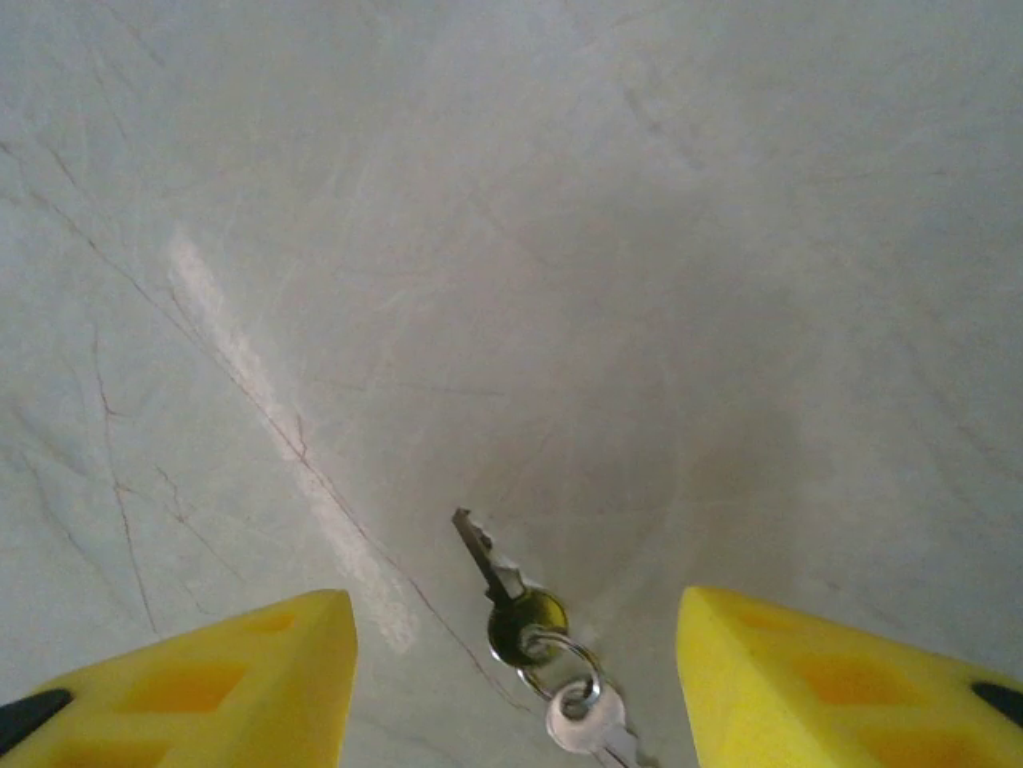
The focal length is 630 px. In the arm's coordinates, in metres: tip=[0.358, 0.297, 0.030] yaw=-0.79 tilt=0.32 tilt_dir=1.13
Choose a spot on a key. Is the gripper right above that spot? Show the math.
Key: at (595, 732)
Spot straight below the gripper: (524, 573)
Error right in the image ≈ 0.012 m
Error up in the image ≈ -0.030 m
Image right, in the arm's axes = (cos(yaw), sin(yaw)) = (cos(-0.79), sin(-0.79)) = (0.704, -0.710)
Image up, in the arm's axes = (-sin(yaw), cos(yaw)) = (0.710, 0.704)
Move = error right · image right + error up · image up = 0.012 · (0.704, -0.710) + (-0.030) · (0.710, 0.704) = (-0.013, -0.030) m
Goal = tip + move = (0.358, 0.297) + (-0.013, -0.030) = (0.345, 0.267) m
Distance to move = √((-0.013)² + (-0.030)²) = 0.033 m
Lined up (within 0.02 m)? 0.033 ≥ 0.02, so no
